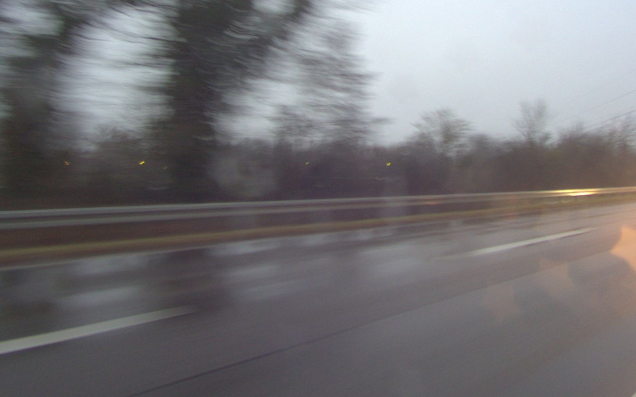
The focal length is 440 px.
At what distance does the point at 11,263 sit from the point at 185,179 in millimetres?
14608

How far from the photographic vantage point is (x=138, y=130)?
51.5 ft

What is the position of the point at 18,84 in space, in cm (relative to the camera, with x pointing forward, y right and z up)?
(1835, -1224, 451)

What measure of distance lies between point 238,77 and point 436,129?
89.4 feet

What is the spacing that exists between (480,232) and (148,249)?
25.3 feet

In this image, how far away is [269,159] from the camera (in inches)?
1406

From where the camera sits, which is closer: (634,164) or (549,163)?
(549,163)

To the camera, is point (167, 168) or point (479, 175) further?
point (479, 175)

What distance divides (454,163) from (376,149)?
6.94 metres

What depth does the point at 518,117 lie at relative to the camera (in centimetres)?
3984

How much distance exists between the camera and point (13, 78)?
71.6 feet

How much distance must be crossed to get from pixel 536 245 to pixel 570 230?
305 centimetres

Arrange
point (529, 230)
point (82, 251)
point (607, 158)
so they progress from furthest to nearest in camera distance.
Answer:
point (607, 158) > point (529, 230) > point (82, 251)

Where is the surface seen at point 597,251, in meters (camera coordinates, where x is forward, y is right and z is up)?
(8.16, 5.32, -0.96)

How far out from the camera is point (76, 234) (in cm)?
1308

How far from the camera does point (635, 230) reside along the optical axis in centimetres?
1114

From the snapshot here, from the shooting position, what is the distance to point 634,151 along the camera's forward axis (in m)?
50.9

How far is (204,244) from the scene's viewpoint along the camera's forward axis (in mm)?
9281

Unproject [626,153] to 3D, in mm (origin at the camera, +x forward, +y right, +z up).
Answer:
(50191, 36710, 5169)

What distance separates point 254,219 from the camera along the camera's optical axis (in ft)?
57.9

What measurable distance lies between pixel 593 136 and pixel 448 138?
14.7m

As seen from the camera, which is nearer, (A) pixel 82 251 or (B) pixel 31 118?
(A) pixel 82 251

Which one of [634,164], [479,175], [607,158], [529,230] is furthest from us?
[634,164]
